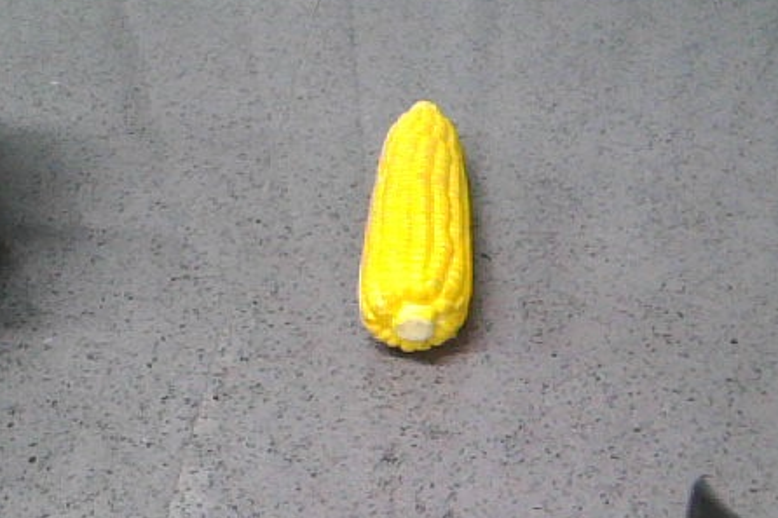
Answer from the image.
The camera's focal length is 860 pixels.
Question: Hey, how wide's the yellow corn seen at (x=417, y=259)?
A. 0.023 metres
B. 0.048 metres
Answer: B

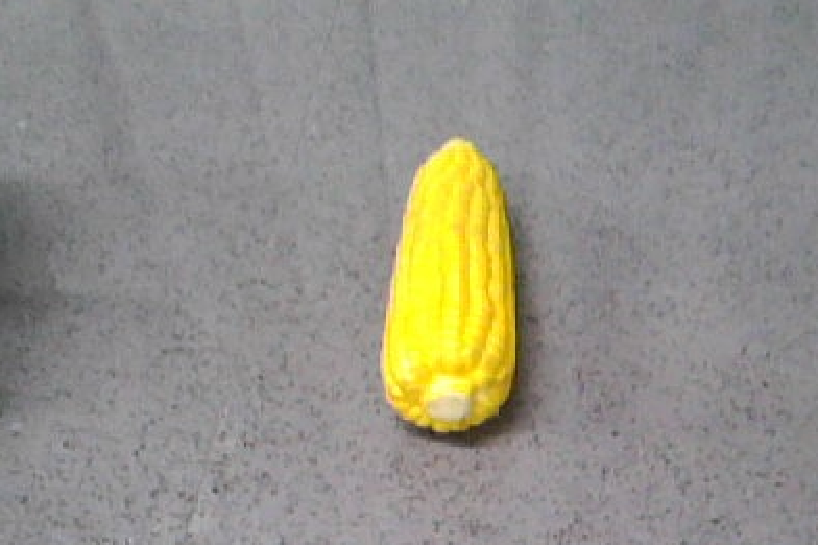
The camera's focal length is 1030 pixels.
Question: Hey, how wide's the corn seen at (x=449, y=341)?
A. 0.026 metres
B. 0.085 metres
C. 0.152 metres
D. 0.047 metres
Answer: D

